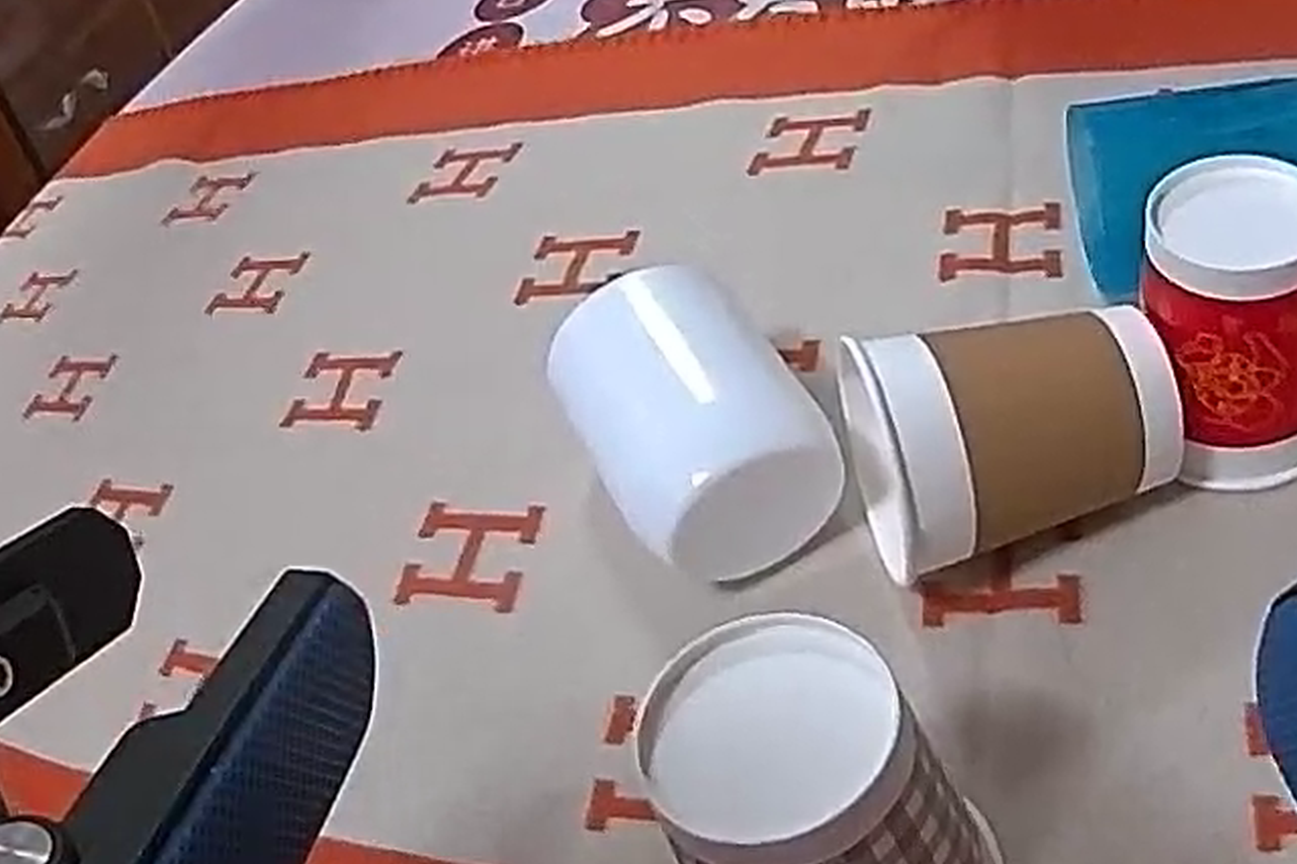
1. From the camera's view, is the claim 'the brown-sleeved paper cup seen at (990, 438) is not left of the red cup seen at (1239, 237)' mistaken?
yes
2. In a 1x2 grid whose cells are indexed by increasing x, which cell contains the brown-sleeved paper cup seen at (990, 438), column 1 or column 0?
column 1
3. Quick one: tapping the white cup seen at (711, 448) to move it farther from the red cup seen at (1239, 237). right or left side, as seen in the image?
right
